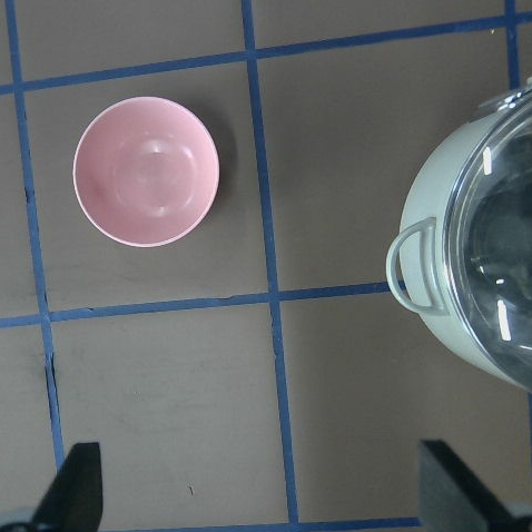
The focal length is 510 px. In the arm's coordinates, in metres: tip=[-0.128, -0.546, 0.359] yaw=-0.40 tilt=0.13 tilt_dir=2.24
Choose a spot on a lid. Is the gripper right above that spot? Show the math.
Lid: pixel (505, 233)
Spot straight below the gripper: (268, 310)
Offset right in the picture ≈ 0.202 m
Offset up in the picture ≈ 0.072 m
Picture right, in the arm's axes = (cos(yaw), sin(yaw)) = (cos(-0.40), sin(-0.40)) = (0.921, -0.389)
Picture up, in the arm's axes = (-sin(yaw), cos(yaw)) = (0.389, 0.921)
Move = offset right * picture right + offset up * picture up = 0.202 * (0.921, -0.389) + 0.072 * (0.389, 0.921) = (0.214, -0.012) m
Target = tip + move = (-0.128, -0.546) + (0.214, -0.012) = (0.086, -0.558) m
Distance to move = sqrt(0.214^2 + (-0.012)^2) = 0.214 m
Lined up (within 0.02 m)? 0.214 >= 0.02, so no
